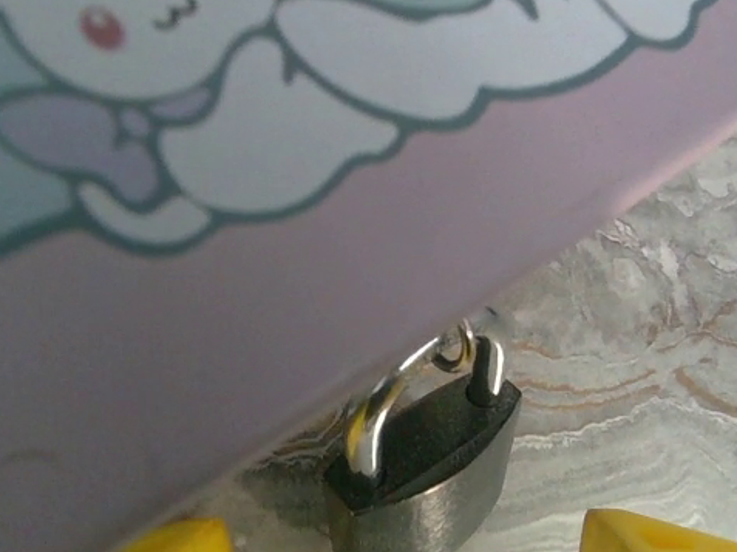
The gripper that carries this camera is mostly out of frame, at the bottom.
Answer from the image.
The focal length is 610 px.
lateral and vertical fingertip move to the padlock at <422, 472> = 0.1 inches right, then 0.6 inches up
